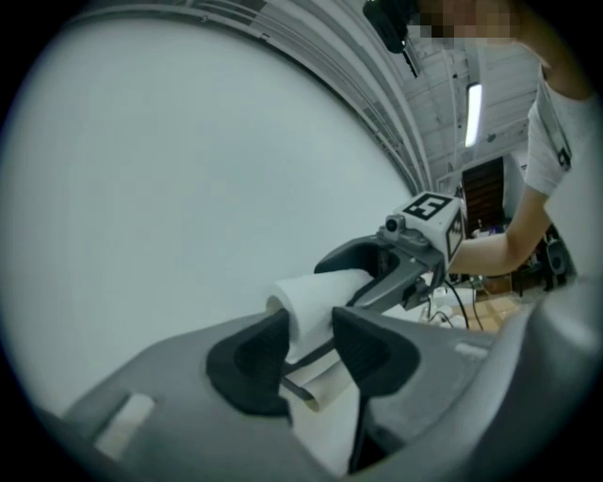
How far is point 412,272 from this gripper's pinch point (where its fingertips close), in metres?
0.10

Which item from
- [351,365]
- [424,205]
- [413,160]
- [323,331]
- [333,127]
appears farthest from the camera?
[413,160]

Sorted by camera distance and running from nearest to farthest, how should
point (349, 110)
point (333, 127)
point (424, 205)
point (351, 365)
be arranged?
point (351, 365), point (424, 205), point (333, 127), point (349, 110)

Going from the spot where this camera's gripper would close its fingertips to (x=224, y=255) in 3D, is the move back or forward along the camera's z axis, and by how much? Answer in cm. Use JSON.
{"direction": "forward", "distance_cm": 6.2}

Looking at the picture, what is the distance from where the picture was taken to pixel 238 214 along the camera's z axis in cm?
19.9

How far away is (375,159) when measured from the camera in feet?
3.17

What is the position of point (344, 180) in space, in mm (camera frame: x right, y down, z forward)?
(141, -209, 470)

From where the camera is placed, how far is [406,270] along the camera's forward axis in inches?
4.68

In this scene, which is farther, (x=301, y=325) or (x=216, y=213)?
(x=216, y=213)

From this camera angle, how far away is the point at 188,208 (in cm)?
15.2

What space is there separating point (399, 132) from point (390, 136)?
206 mm

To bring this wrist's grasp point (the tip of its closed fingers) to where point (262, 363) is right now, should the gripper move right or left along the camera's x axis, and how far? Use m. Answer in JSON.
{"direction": "left", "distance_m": 0.032}

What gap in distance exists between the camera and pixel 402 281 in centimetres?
11.0

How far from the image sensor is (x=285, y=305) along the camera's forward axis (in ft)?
0.30

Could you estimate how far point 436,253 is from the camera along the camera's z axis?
12.1 centimetres

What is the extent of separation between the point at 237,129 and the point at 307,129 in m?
0.28

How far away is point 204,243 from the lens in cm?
15.8

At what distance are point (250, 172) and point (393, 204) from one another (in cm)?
101.6

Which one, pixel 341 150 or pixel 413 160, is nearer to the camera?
pixel 341 150

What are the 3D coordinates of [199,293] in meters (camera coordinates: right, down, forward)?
(-0.123, 0.064, 0.139)

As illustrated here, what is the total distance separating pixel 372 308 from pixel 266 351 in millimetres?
87

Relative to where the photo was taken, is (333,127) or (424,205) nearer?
(424,205)

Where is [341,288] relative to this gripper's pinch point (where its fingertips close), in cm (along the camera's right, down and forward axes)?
(2.5, -1.0, 0.9)

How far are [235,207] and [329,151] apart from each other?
42.7cm

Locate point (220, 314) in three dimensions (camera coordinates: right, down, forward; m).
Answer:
(-0.102, 0.093, 0.148)

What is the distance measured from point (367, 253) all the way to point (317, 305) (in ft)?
0.42

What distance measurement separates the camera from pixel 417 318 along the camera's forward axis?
2.577ft
